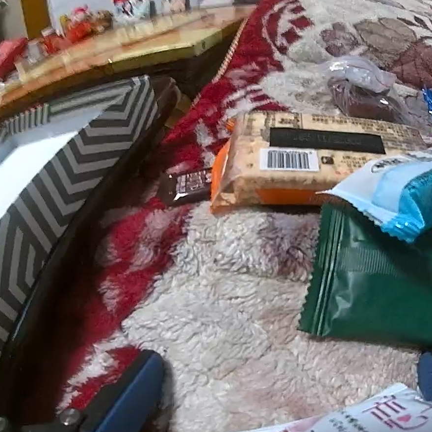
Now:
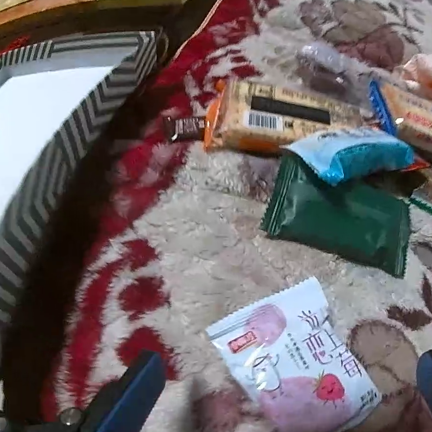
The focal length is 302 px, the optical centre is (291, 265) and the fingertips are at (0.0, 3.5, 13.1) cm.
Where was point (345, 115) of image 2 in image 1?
[403, 139]
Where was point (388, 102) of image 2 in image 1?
out of view
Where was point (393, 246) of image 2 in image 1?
out of view
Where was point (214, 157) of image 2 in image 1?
[224, 221]
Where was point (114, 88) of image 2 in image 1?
[96, 144]
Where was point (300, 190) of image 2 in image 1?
[356, 259]
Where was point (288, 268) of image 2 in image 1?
[347, 386]
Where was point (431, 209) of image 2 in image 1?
out of view
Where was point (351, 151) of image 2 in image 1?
[428, 180]
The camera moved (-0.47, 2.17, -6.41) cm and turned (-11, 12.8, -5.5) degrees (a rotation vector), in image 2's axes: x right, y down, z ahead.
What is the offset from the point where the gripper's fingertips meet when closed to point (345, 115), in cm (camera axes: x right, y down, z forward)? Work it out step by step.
Same point in image 1: (403, 139)
Lens distortion: too large to triangulate
Estimated depth ≈ 20.8 cm
Right of the camera ≈ 4.2 cm
Down from the camera ≈ -11.5 cm
Offset = (right, down, depth) - fingertips = (4.2, -11.5, 20.8) - (0.0, 3.5, 13.1) = (4.2, -15.0, 7.7) cm
Would the fingertips close on that exact spot? no
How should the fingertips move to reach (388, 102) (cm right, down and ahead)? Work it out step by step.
Same point in image 1: out of view, so can't triangulate
Estimated depth ≈ 19.7 cm
Right of the camera ≈ 7.4 cm
Down from the camera ≈ -12.5 cm
Offset = (right, down, depth) - fingertips = (7.4, -12.5, 19.7) - (0.0, 3.5, 13.1) = (7.4, -16.0, 6.6) cm
Would the fingertips close on that exact spot? no
